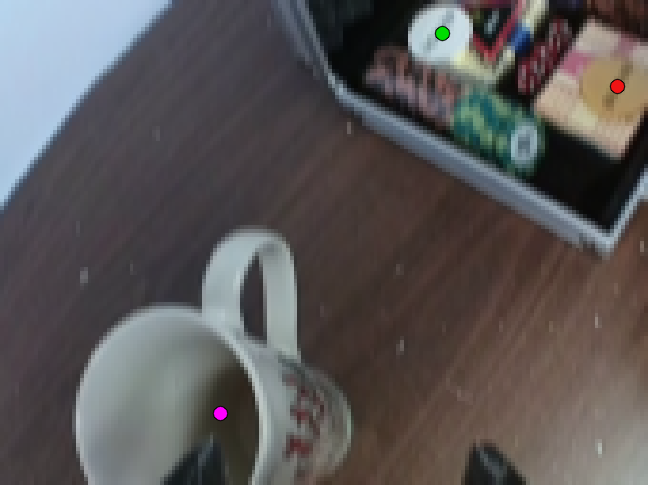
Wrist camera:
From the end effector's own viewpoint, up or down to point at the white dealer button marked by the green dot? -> The answer is up.
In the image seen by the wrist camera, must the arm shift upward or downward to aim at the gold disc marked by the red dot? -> Up from the camera's view.
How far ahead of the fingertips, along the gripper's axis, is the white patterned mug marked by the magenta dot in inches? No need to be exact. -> About 5 in along the axis.
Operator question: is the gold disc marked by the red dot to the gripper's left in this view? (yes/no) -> no
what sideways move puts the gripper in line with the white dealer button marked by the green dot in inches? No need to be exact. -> Best guess: 3 in to the right.
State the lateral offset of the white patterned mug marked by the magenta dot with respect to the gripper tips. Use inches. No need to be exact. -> Approximately 3 in to the left.
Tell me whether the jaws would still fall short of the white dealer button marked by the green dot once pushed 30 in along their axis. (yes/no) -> no
